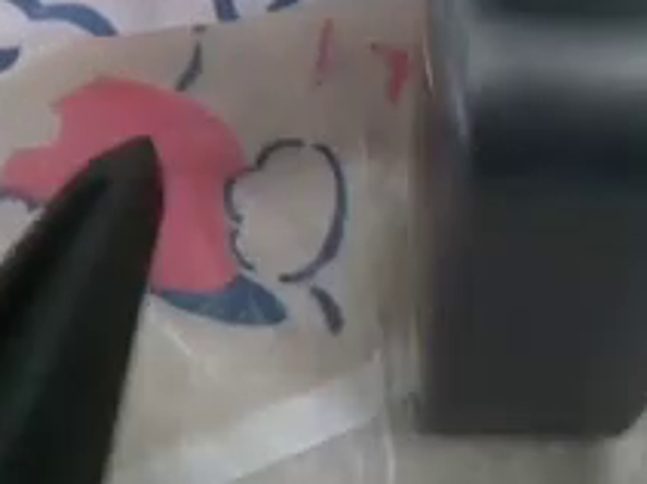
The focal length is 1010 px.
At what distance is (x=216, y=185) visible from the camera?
18.0 cm

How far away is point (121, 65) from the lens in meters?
0.177

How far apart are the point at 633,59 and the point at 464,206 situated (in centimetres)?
2.0

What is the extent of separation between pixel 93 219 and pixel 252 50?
7.7 centimetres

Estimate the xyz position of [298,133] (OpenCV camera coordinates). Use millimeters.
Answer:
(-4, -20, 181)

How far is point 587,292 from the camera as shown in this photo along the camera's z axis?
0.334 ft

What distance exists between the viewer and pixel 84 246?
103mm

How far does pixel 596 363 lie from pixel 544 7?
59 millimetres

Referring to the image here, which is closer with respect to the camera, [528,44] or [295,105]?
[528,44]

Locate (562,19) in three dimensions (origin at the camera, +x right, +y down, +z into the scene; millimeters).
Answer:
(19, -18, 77)

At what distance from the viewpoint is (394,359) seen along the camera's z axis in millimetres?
168

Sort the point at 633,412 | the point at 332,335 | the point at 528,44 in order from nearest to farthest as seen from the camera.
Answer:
the point at 528,44 → the point at 633,412 → the point at 332,335

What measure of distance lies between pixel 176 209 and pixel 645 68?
114mm

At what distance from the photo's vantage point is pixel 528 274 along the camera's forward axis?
9.9cm

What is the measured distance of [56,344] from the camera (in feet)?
0.301

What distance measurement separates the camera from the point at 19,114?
0.572 feet

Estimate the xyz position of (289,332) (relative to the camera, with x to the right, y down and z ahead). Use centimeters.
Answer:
(-0.5, 1.5, 17.2)

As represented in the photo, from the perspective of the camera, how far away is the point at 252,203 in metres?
0.179

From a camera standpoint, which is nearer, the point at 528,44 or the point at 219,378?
the point at 528,44

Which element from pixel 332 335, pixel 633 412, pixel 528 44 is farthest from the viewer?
pixel 332 335

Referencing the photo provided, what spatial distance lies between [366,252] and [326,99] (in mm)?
29

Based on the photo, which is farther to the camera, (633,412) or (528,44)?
(633,412)

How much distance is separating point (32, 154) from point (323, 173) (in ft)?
0.163
